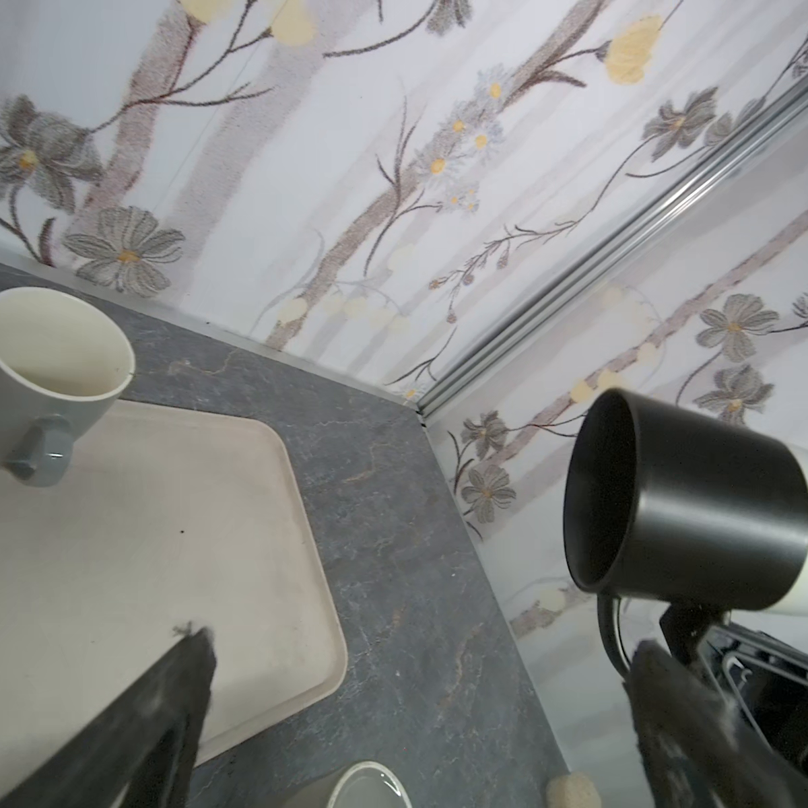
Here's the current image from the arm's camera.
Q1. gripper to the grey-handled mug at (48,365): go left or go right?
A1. left

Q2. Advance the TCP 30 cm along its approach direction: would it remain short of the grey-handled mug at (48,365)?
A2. no

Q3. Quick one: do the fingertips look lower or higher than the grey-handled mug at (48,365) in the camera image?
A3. lower

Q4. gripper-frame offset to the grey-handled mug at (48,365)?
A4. left by 25.2 cm, then down by 3.2 cm, then forward by 22.3 cm

